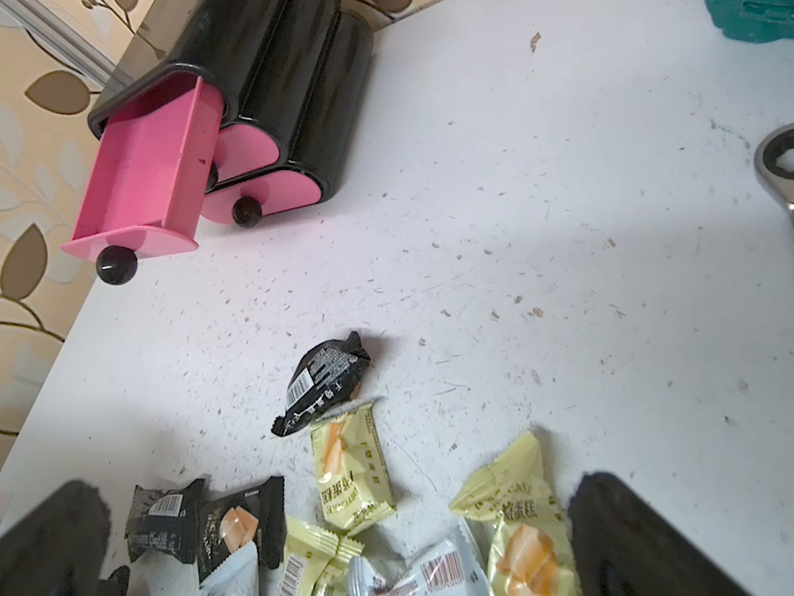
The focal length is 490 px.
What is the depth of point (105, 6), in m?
0.724
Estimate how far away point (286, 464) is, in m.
0.356
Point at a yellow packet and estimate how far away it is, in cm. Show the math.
Pixel: (352, 472)
Edge pixels: (317, 477), (386, 463)
Size in pixels = sqrt((386 - 317)**2 + (477 - 463)**2) = 70 px
Actual size ~ 4.5 cm
Depth = focal length * actual size / size in pixels = 490 * 4.5 / 70 = 31.5 cm
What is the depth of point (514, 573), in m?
0.210
